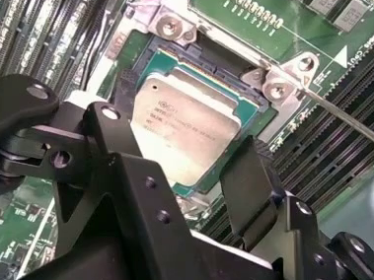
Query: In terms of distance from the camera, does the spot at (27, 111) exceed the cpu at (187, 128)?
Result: no
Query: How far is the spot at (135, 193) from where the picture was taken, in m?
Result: The spot at (135, 193) sits about 0.081 m away.
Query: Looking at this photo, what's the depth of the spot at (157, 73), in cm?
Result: 14.2 cm from the camera.
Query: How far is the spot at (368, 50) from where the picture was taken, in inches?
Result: 5.7 in or so.
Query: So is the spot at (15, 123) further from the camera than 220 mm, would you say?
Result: no
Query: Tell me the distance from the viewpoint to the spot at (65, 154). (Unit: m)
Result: Depth: 0.110 m.
